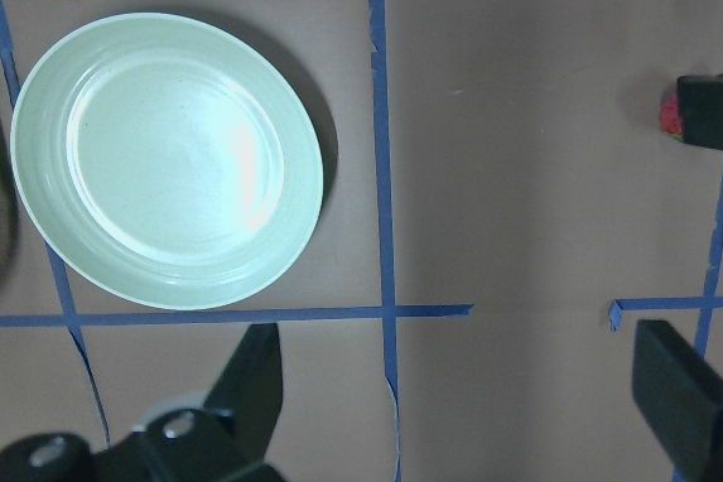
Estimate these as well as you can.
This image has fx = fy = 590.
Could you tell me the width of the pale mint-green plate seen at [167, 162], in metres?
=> Roughly 0.196 m.
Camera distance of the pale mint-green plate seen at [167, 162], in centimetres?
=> Roughly 39.5 cm.
